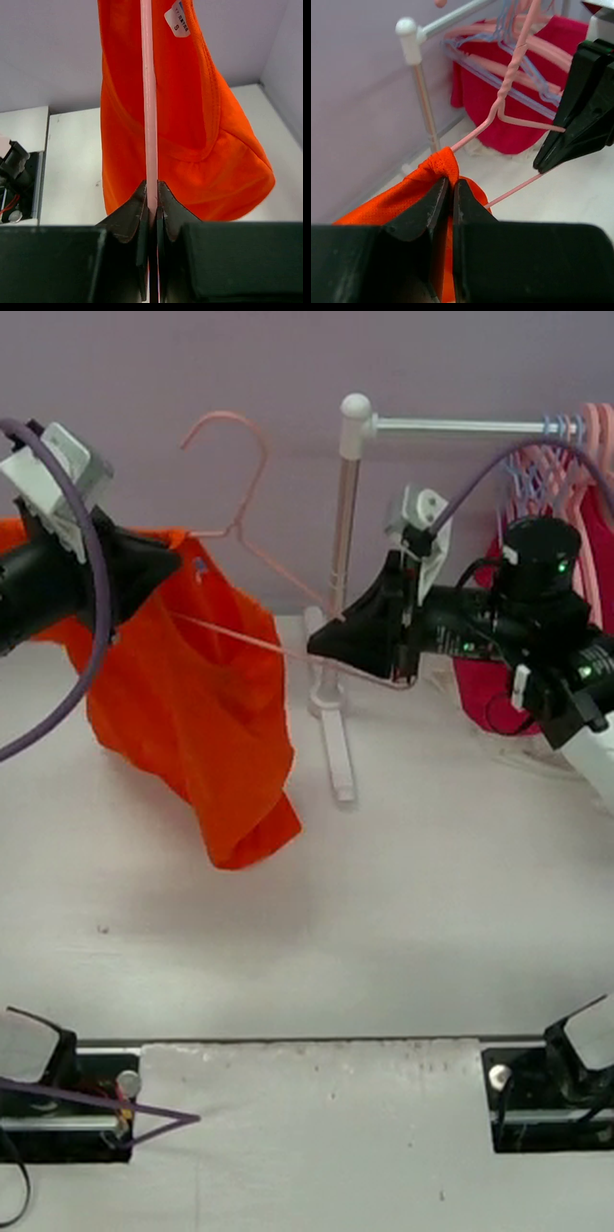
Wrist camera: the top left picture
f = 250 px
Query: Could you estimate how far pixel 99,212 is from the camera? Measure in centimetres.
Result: 58.8 centimetres from the camera.
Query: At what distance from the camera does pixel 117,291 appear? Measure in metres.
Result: I'd say 0.037 metres.
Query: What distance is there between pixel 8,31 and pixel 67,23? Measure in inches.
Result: Around 5.8 inches, point to point.
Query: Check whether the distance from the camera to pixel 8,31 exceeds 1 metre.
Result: No.
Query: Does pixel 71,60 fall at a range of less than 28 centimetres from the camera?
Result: No.
